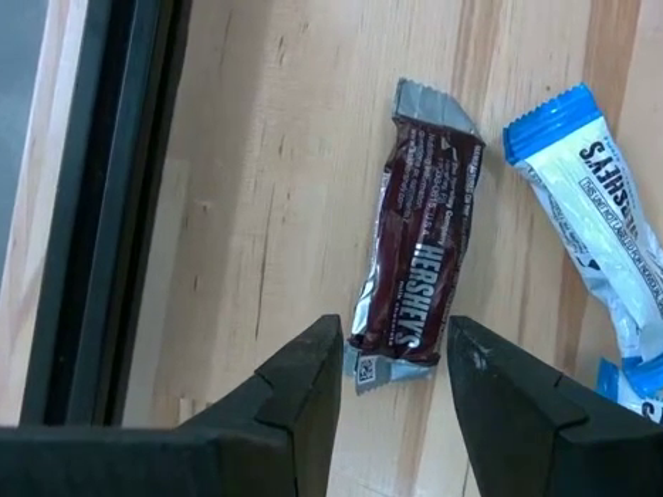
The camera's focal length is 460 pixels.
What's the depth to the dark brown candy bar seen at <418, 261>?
~133 mm.
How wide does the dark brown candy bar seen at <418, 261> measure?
~28 mm.
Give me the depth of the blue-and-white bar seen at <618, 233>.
~125 mm.
